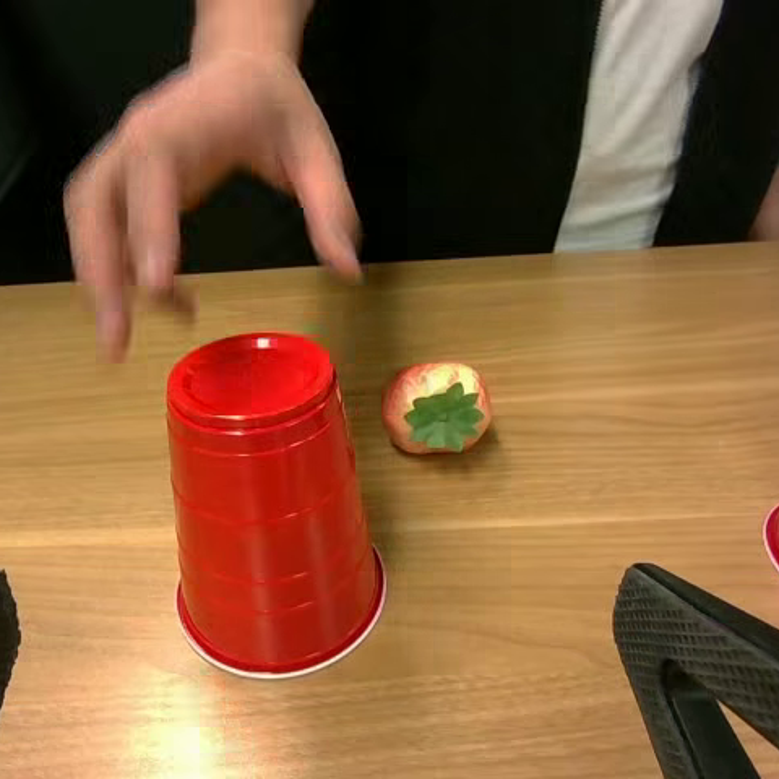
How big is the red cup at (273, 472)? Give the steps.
Physical span: about 13.5 cm
Endpoints: (266, 335), (285, 675)
Span in pixels = sqrt((285 - 266)^2 + (675 - 335)^2) = 341 px
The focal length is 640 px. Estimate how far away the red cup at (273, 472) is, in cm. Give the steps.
Depth = focal length * physical span / span in pixels = 640 * 13.5 / 341 = 25.3 cm
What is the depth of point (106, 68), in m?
0.593
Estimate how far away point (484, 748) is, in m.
0.221
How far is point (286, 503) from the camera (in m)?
0.219
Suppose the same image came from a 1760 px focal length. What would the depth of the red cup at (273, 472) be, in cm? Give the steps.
Depth = focal length * physical span / span in pixels = 1760 * 13.5 / 341 = 69.7 cm
